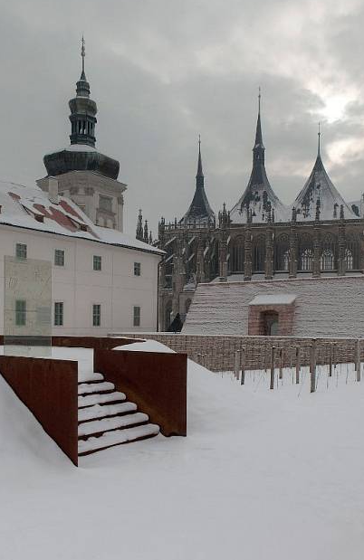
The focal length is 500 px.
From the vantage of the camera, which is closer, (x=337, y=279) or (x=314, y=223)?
(x=337, y=279)

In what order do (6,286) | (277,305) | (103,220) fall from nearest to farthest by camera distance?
(6,286) < (277,305) < (103,220)

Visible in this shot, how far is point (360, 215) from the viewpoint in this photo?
209 ft

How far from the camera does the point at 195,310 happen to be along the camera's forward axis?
113ft

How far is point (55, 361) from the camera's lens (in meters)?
6.66

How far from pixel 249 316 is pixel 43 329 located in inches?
902

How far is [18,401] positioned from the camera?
7117 millimetres

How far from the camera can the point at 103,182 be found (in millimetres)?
48916

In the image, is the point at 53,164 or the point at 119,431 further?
the point at 53,164

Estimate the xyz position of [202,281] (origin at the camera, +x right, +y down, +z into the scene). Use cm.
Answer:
(258, 23, 6281)

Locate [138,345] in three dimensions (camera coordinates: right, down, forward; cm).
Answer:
(-99, 150, 1147)

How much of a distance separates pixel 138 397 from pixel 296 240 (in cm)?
5560

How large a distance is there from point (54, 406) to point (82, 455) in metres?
0.79

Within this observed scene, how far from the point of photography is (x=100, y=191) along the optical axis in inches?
1921

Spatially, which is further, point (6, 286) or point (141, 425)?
point (6, 286)

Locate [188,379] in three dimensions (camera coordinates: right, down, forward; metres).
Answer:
(0.14, 1.98, 9.87)

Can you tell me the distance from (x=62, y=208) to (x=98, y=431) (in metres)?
29.5

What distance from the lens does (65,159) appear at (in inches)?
1959

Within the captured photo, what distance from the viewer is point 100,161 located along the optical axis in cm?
4978

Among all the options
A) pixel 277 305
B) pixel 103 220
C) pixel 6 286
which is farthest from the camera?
pixel 103 220

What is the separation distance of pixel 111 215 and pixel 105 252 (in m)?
17.5

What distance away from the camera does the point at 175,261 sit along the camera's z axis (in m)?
64.9

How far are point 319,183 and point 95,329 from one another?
4731cm
